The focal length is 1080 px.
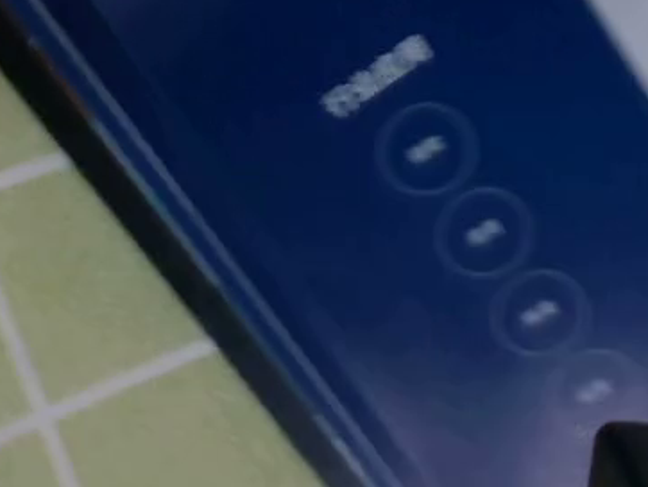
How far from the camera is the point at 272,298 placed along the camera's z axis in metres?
0.211

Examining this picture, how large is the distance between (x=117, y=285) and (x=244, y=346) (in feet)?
0.090

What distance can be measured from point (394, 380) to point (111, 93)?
0.079 meters

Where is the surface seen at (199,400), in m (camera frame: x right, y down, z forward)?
(-0.024, 0.031, 0.211)

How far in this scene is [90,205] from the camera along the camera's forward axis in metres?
0.204

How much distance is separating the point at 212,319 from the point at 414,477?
52mm

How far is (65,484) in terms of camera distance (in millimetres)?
203

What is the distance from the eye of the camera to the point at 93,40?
7.89 inches

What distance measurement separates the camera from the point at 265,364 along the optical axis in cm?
21.1

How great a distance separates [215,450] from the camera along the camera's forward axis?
0.698ft

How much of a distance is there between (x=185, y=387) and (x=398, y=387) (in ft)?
0.140

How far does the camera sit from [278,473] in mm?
218

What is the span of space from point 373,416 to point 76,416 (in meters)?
0.058

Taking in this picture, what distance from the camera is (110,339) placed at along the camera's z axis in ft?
0.674

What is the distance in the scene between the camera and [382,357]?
0.713 feet

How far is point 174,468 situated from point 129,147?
6.3 centimetres

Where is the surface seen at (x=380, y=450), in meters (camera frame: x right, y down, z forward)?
(0.011, 0.041, 0.218)

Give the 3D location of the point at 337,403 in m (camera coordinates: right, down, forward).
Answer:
(0.003, 0.032, 0.215)
